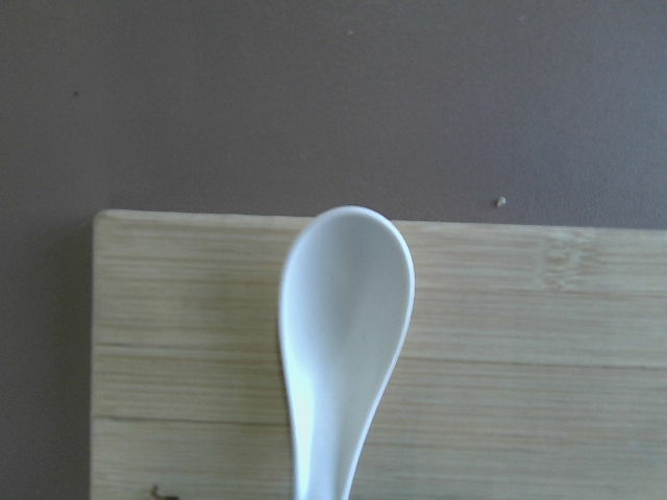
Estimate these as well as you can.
Operator: I need to know if the spot at pixel (485,308) is closer than 40 cm to the camera. True or false?
Robot: true
Operator: I need to know if the spot at pixel (318,149) is closer than 7 cm to the camera. True or false?
Robot: false
Operator: I need to know if the spot at pixel (608,404) is closer than 9.2 cm to the camera. True or false?
Robot: false
Operator: I need to know if the spot at pixel (59,311) is closer than 30 cm to the camera. True or false?
Robot: true
